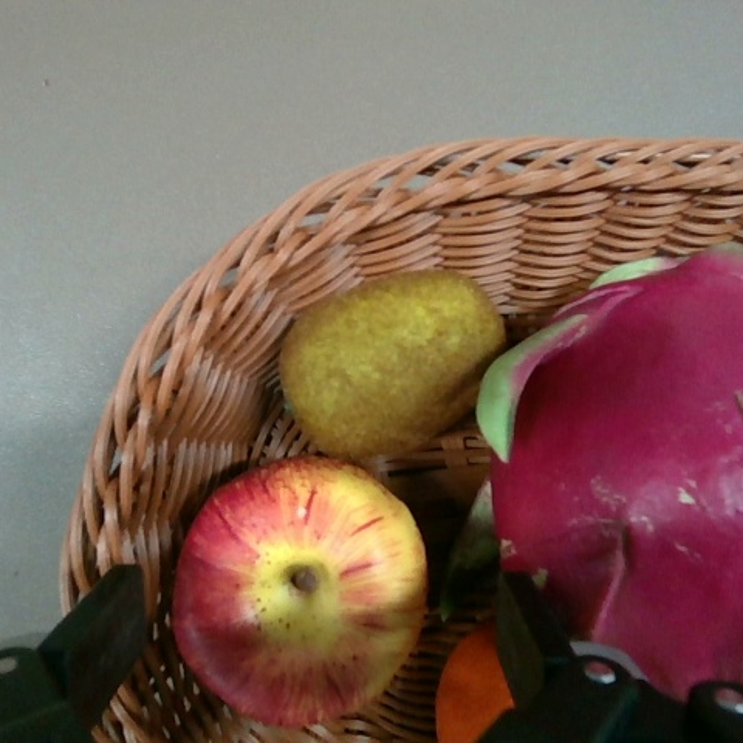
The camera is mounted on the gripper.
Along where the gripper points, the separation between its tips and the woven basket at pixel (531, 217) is 3 centimetres.
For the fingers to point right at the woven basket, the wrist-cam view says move up.
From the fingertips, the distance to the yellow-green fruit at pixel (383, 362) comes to 7 centimetres.
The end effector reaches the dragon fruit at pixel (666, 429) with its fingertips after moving 8 centimetres right, 5 centimetres up and 3 centimetres back.
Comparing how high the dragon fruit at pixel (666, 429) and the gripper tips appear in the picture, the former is higher.
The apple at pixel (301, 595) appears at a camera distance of 16 centimetres.
